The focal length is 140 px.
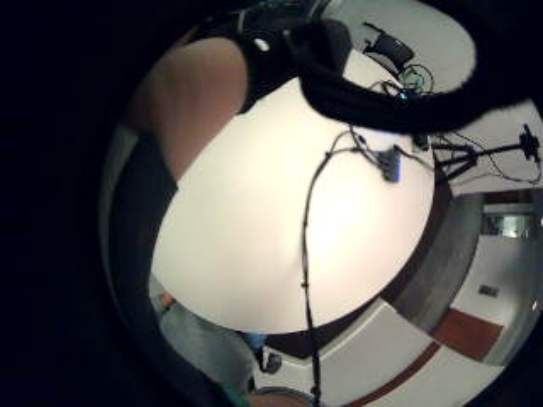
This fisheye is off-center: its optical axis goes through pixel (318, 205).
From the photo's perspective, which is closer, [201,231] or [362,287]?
[201,231]

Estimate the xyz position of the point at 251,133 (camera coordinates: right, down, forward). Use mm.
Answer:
(-151, -164, 266)

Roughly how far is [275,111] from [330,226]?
0.31 meters

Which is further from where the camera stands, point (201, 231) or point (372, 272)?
point (372, 272)

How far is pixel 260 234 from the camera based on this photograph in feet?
0.86

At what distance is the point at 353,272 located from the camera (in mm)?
319

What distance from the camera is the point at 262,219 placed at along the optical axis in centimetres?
26.6

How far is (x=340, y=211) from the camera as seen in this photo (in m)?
0.32

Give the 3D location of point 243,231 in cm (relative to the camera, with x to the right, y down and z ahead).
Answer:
(-15.3, 5.4, 25.5)

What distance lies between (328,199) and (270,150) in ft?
0.55

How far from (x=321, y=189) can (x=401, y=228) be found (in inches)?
10.47

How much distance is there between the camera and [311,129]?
0.30 m

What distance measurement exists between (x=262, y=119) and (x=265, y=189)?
17.2 cm

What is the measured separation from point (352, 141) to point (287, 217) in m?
0.25

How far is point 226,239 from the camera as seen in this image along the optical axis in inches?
9.65

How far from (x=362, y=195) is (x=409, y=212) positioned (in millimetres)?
188

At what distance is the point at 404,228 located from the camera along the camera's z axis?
366 mm

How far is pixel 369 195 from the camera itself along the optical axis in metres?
0.34

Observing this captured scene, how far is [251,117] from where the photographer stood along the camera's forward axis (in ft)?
0.87

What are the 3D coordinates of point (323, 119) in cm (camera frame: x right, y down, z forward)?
(1.2, -21.7, 31.0)
